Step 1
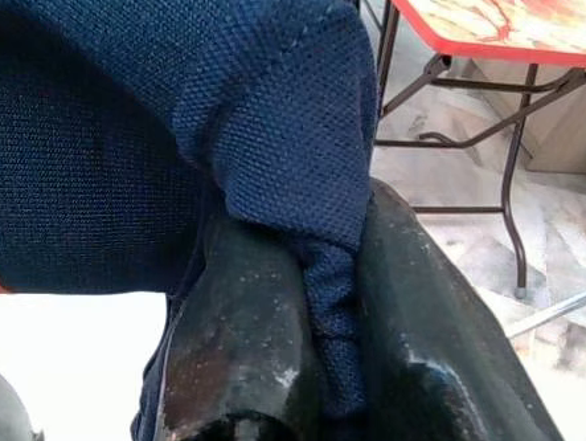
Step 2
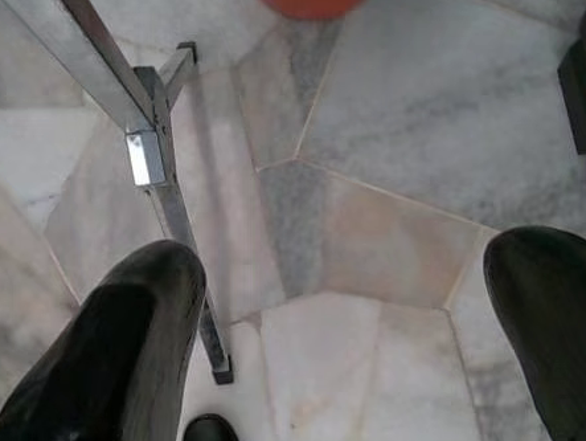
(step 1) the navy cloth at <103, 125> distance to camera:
9.3 centimeters
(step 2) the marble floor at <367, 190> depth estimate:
68.1 centimeters
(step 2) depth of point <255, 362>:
64.9 centimeters
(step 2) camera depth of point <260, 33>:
69.3 centimeters
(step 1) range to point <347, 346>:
6.5 centimeters
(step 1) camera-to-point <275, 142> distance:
6.6 centimeters
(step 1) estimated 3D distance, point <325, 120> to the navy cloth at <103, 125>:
4.5 centimeters
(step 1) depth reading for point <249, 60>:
6.5 centimeters
